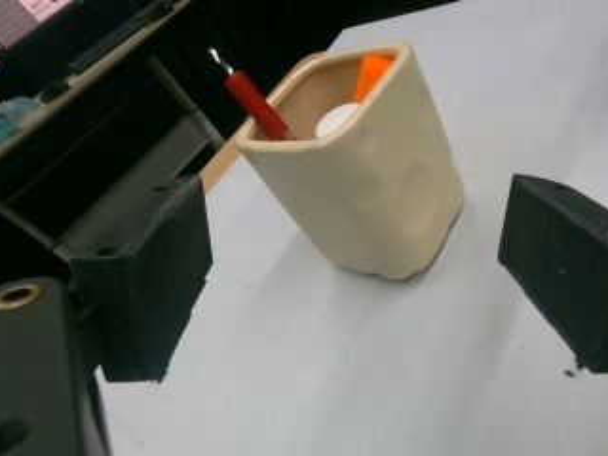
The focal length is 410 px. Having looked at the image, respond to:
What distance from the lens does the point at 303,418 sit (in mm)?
216

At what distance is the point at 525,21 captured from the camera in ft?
1.186

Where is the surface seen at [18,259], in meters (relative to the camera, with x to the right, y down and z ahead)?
(-0.929, 0.103, 1.410)

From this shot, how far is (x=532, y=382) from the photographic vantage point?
0.555 ft

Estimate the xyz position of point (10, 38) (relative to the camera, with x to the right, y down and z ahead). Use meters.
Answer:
(-0.904, -0.585, 1.341)

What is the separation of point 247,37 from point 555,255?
2.291 m

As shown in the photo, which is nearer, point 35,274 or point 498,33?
point 498,33

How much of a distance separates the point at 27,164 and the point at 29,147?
0.506 m

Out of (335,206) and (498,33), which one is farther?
(498,33)

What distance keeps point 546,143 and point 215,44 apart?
6.982 feet

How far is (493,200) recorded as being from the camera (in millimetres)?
246

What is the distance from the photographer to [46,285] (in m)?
0.073

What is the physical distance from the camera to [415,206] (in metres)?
0.209

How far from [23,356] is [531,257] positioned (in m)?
0.098

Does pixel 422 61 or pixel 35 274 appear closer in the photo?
pixel 422 61

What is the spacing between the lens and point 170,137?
1.759m

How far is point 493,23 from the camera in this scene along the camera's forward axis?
0.388 metres

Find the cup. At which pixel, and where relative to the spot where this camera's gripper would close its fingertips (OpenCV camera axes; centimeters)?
(360, 171), offset (1.2, -2.0, 7.5)
